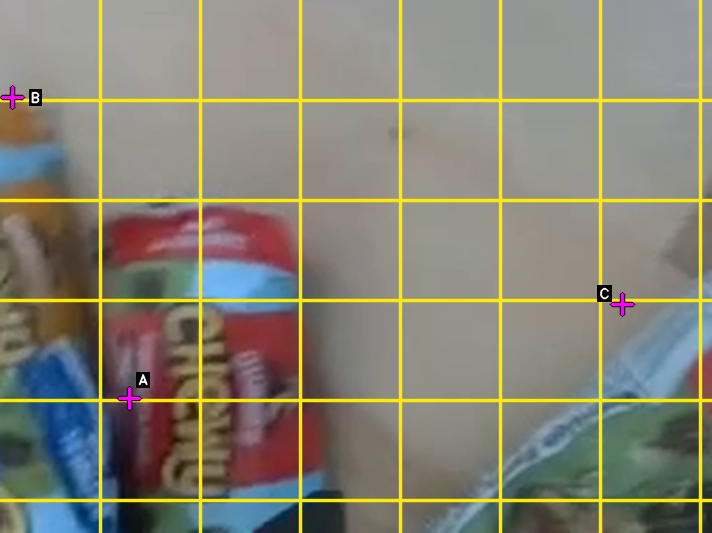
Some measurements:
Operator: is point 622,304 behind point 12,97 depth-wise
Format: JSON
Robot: {"result": false}
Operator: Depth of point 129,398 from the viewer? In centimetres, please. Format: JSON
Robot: {"result_cm": 16}
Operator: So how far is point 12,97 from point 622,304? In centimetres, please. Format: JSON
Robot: {"result_cm": 12}
